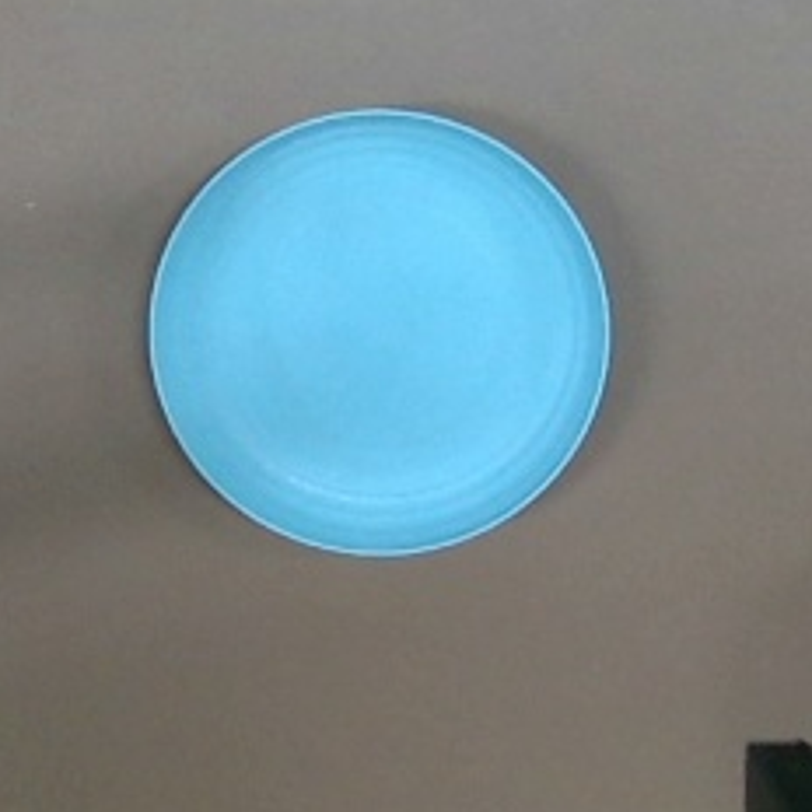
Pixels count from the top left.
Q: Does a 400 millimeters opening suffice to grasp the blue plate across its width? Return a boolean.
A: True
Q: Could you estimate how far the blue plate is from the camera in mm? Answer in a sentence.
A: The distance between the lens and the blue plate is 612 millimeters.
